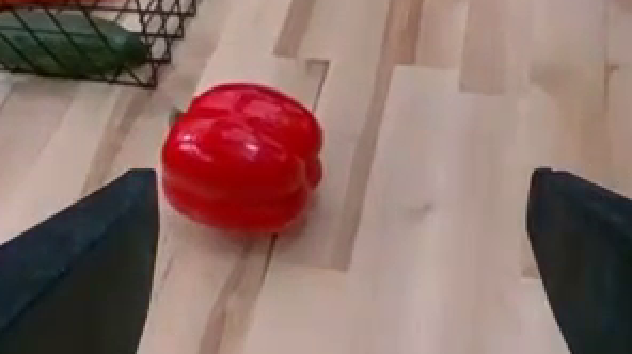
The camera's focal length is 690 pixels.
### How wide is the red pepper at 242,143, so I know how far to open the claw?
[a] 4.7 inches [b] 3.2 inches
[b] 3.2 inches

### How far off is the red pepper at 242,143 from whoever took this picture?
[a] 65.4 inches [b] 30.2 inches [c] 6.5 inches [d] 14.0 inches
[d] 14.0 inches

